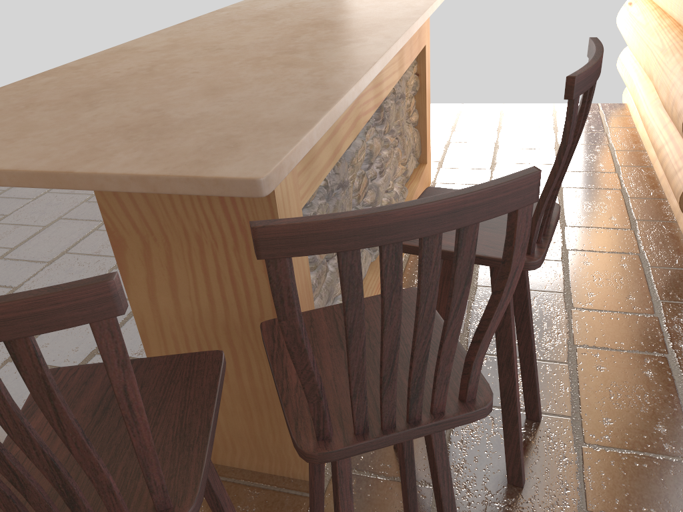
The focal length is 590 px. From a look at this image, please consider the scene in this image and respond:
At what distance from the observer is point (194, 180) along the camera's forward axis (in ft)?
3.55

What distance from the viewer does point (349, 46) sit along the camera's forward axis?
6.60 feet

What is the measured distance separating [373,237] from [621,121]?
15.6 ft

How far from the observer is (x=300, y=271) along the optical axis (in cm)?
167

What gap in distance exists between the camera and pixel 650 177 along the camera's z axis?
386 cm

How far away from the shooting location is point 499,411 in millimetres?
2202

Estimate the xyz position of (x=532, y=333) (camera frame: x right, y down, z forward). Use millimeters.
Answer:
(627, 255, 1942)

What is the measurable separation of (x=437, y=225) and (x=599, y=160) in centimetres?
384

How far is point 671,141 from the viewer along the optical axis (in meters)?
3.35

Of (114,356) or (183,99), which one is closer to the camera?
(114,356)

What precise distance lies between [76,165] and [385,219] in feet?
2.44

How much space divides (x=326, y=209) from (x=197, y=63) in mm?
655

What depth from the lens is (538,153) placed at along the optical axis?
4.38 m

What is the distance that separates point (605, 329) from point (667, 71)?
1.63m

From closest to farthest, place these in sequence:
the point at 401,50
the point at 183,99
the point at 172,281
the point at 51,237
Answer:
1. the point at 183,99
2. the point at 172,281
3. the point at 401,50
4. the point at 51,237

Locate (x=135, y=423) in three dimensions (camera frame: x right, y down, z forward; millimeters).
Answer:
(-272, 221, 783)

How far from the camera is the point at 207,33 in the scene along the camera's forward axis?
99.3 inches

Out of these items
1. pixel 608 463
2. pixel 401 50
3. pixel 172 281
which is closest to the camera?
pixel 172 281

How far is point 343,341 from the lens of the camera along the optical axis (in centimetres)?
127

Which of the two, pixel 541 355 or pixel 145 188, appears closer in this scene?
pixel 145 188

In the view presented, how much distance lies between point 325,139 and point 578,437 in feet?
4.42

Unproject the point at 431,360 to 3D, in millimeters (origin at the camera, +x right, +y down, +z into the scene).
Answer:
(181, 211, 1194)

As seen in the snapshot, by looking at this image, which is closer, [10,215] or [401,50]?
[401,50]
